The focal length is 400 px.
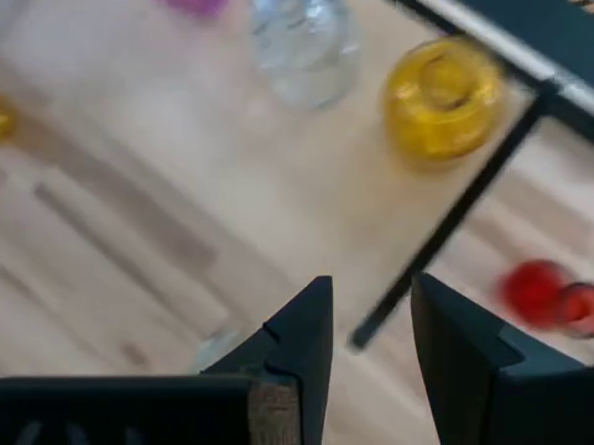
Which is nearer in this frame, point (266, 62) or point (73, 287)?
point (266, 62)

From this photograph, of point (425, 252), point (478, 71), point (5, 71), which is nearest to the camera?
point (478, 71)

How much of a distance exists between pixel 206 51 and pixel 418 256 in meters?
0.216

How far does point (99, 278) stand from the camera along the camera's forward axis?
0.484 m

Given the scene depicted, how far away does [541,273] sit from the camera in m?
0.348

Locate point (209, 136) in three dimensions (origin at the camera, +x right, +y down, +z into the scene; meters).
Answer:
(-0.063, -0.063, 0.302)

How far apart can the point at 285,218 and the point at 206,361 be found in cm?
24.5

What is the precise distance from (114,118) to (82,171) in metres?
0.208

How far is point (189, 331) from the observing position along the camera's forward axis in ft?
1.499

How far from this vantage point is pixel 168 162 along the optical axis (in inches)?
12.14

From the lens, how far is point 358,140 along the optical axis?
0.278 meters

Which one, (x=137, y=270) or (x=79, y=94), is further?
(x=137, y=270)

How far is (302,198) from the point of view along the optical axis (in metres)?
0.285

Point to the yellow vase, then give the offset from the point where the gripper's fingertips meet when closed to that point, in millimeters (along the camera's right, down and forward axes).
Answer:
(442, 97), offset (52, -82, 87)

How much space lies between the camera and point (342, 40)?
0.245m

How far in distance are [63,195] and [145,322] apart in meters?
0.180

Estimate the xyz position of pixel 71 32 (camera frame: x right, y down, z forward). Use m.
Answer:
(-0.176, -0.149, 0.331)

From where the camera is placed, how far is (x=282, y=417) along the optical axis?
0.046 metres
